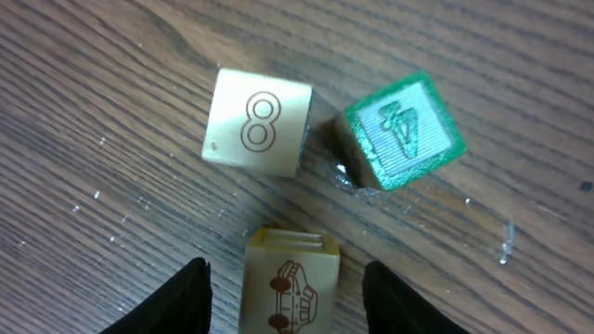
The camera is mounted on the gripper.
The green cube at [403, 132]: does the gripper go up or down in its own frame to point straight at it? Up.
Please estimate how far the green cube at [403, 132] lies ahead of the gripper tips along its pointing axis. About 1.7cm.
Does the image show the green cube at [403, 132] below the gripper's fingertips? No.
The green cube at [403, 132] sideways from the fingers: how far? Right by 3.4cm.
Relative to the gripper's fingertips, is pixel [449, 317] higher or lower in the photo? Lower.
